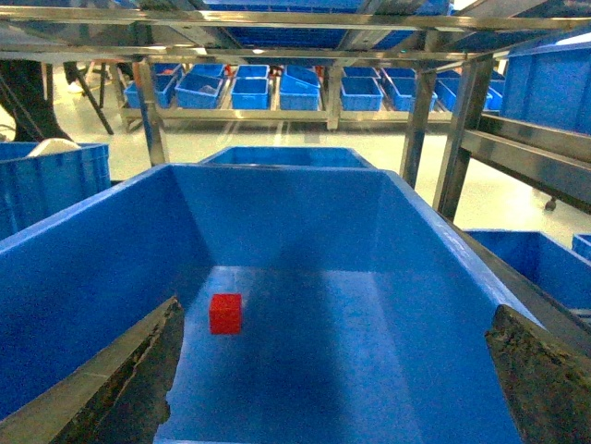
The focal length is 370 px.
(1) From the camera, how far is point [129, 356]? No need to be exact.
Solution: ~7 centimeters
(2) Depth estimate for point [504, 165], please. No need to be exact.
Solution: ~72 centimeters
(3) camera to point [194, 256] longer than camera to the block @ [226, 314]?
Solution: yes
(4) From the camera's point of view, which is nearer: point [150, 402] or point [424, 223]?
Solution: point [150, 402]
